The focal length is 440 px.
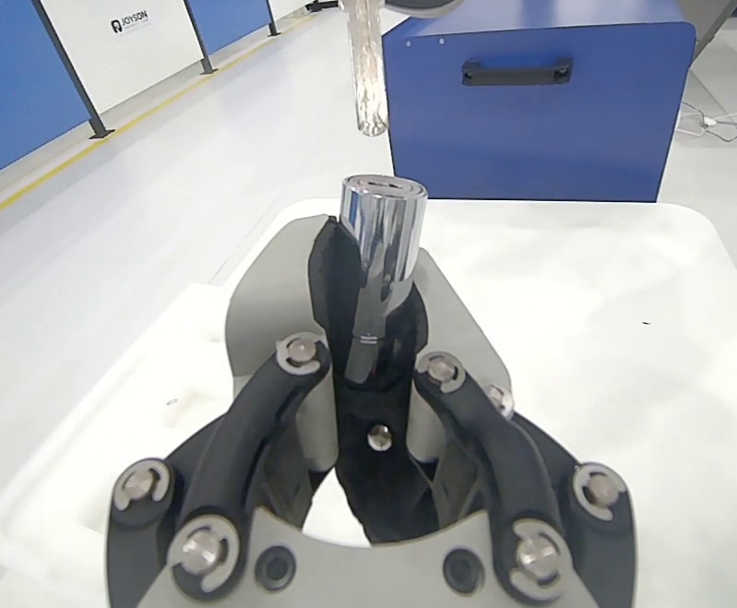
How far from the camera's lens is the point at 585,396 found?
1.269 feet

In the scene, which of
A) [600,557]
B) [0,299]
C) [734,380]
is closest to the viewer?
[600,557]

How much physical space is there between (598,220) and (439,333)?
1.828 ft

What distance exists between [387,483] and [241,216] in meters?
1.979

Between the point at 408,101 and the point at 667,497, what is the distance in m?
0.580

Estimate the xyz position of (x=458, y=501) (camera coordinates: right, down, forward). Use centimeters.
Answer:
(1.6, 3.6, 8.3)

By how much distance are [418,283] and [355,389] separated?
30 mm

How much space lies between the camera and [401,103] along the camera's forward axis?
25.87 inches

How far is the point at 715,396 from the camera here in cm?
36.4

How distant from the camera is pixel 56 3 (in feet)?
9.224

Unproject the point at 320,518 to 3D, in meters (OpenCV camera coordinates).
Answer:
(-0.036, 0.161, 0.348)

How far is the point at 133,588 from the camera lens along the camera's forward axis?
0.065 m

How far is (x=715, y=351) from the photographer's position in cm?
39.5

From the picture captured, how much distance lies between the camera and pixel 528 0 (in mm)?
697

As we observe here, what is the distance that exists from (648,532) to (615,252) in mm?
320

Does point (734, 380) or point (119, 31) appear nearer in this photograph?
point (734, 380)

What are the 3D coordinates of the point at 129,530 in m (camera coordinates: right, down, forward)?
(-0.037, 0.035, 0.070)

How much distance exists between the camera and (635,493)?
0.322m

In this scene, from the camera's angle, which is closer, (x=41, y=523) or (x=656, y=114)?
(x=41, y=523)

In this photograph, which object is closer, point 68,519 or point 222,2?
point 68,519

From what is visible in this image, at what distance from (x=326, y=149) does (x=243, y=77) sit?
2063 mm

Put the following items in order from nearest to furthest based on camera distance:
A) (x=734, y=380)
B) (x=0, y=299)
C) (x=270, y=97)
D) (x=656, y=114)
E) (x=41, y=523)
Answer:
(x=41, y=523) → (x=734, y=380) → (x=656, y=114) → (x=0, y=299) → (x=270, y=97)

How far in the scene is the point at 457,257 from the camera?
554 millimetres
